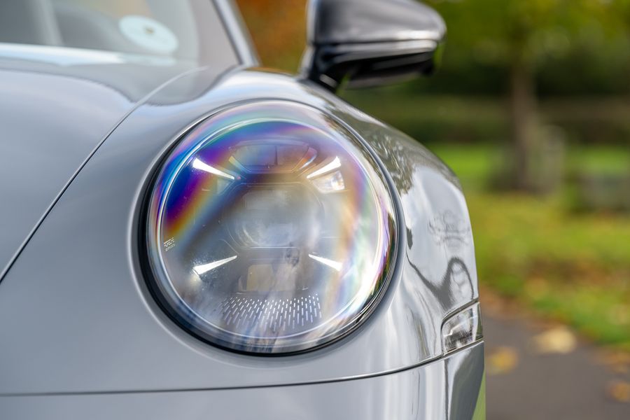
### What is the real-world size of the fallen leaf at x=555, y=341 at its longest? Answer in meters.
approximately 0.17 m

